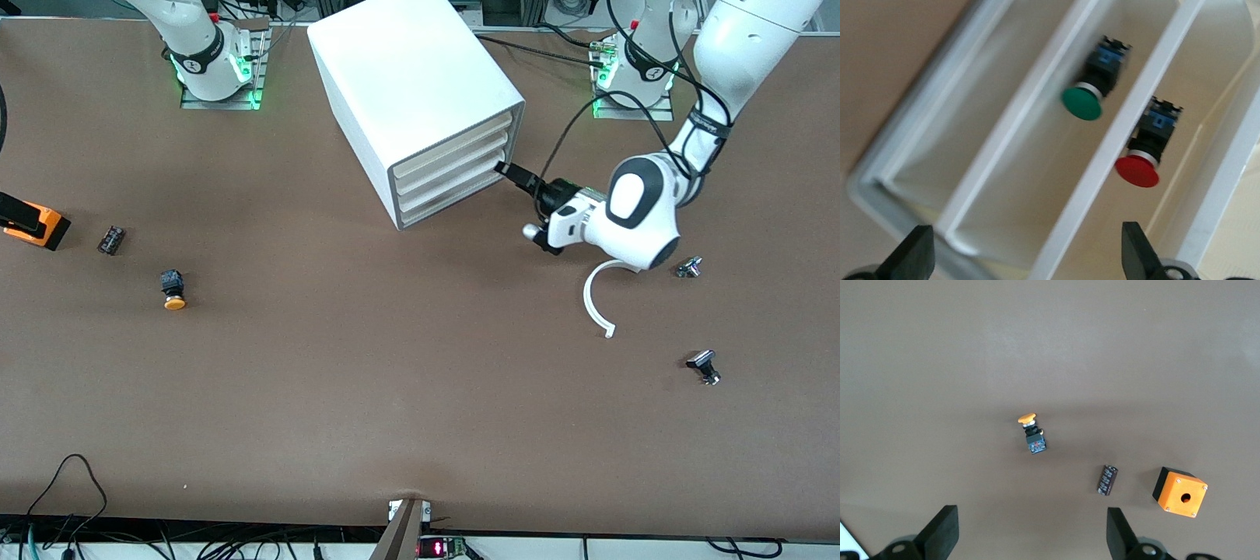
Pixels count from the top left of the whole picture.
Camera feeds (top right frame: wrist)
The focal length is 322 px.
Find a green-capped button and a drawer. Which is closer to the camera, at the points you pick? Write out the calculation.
Green-capped button: at (1092, 81), depth ≈ 27.6 cm
Drawer: at (1200, 115), depth ≈ 42.7 cm
Compare the depths: 27.6 < 42.7
Closer to the camera: green-capped button
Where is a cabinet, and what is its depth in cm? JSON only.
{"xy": [874, 189], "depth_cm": 23.1}
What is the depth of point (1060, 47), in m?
0.228
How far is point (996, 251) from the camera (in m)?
0.218
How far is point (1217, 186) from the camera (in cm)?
18.3
